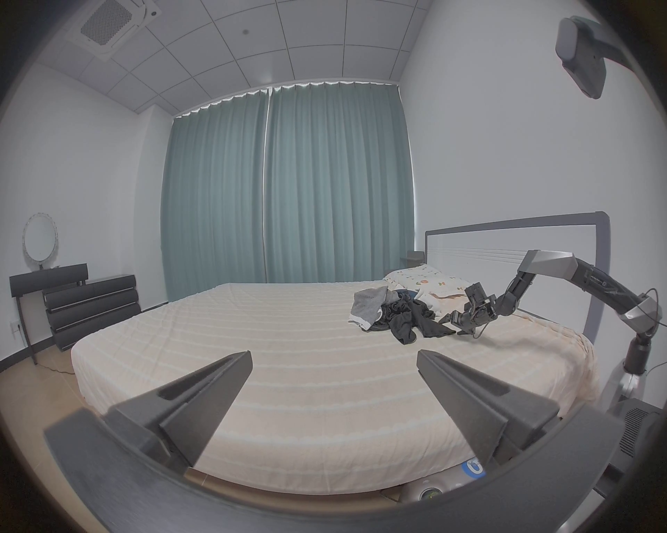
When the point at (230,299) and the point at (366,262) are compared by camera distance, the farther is the point at (366,262).
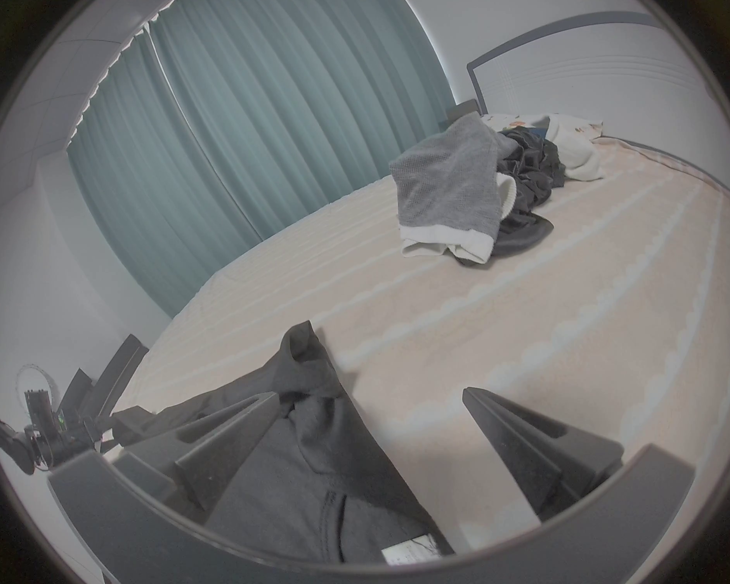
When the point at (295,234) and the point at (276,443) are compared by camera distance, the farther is the point at (295,234).
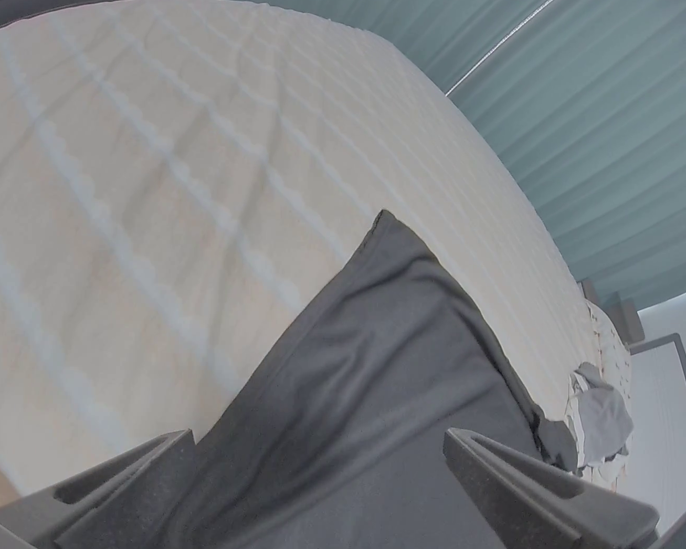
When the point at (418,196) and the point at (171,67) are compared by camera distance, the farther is the point at (418,196).
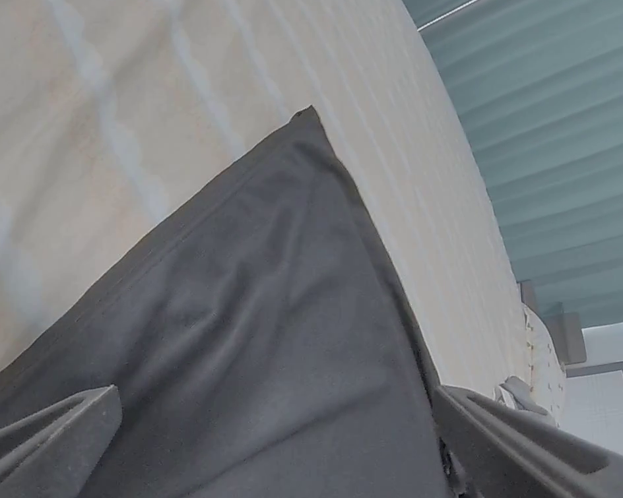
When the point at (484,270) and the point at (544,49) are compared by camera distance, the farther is the point at (544,49).
